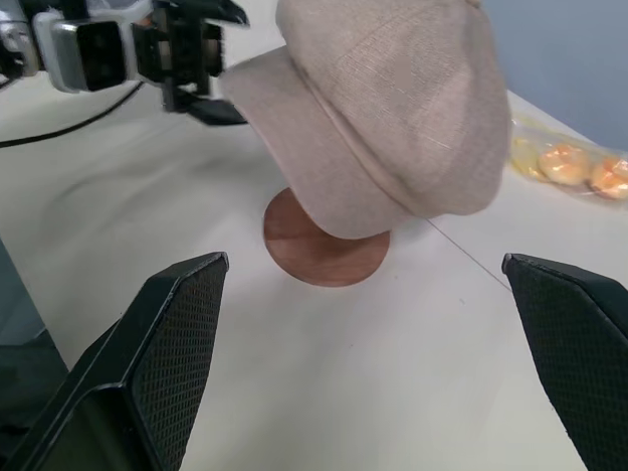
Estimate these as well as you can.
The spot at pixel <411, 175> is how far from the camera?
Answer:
22.5 cm
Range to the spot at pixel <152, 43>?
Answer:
26.7 cm
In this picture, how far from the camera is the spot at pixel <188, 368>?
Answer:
7.6 cm
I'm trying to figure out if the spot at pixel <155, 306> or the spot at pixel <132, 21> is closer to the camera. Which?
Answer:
the spot at pixel <155, 306>
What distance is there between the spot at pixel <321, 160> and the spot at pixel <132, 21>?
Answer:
16.2 cm
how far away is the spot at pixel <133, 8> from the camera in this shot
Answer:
25.9 cm
